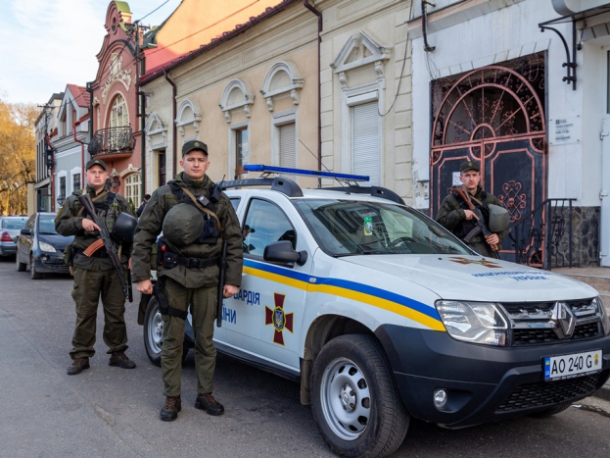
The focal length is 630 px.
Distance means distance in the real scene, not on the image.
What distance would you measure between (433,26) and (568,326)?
889cm

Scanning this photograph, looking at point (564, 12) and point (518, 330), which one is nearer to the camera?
point (518, 330)

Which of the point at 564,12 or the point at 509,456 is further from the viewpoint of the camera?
the point at 564,12

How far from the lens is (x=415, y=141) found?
1199cm

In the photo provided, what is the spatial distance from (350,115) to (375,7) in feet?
7.59

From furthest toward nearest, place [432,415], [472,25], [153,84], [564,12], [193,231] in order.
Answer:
[153,84]
[472,25]
[564,12]
[193,231]
[432,415]

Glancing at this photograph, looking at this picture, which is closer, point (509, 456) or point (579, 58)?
point (509, 456)

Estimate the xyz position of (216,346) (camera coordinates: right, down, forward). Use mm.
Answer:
(-753, 1004, 5359)

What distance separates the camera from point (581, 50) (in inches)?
355

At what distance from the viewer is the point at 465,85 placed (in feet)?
36.4

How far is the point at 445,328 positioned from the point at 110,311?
3.86 metres

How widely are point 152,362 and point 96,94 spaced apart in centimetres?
2712

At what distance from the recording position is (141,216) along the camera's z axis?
4.81 m

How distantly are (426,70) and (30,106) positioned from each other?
50381mm

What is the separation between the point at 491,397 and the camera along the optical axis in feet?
11.3

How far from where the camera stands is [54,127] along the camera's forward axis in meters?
40.3

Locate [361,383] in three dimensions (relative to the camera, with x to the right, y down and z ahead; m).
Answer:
(0.35, 0.95, 3.86)

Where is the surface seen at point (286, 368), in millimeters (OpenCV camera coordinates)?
(-134, 1004, 4522)

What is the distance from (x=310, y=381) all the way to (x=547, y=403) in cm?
149

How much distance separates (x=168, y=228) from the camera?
456 centimetres

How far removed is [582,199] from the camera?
9.04 m

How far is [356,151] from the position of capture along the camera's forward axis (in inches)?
543

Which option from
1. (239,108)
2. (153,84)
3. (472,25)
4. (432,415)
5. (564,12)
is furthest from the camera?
(153,84)
